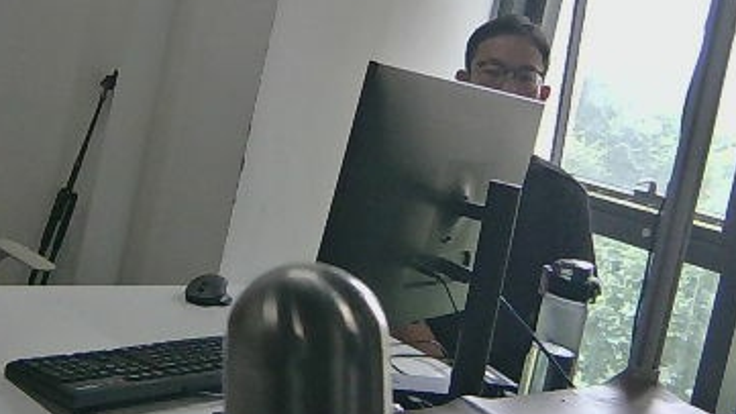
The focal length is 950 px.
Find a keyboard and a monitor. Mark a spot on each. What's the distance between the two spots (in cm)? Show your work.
Keyboard: pixel (88, 382), depth ~ 108.1 cm
Monitor: pixel (429, 143), depth ~ 117.2 cm
Difference across the image ~ 48.6 cm
Depth difference = 117.2 - 108.1 = 9.1 cm
Straight-line distance = sqrt(difference across the image**2 + depth difference**2) = sqrt(48.6**2 + 9.1**2) = 49.4 cm
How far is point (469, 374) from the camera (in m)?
1.210
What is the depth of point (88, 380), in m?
1.089
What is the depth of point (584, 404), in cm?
114.2
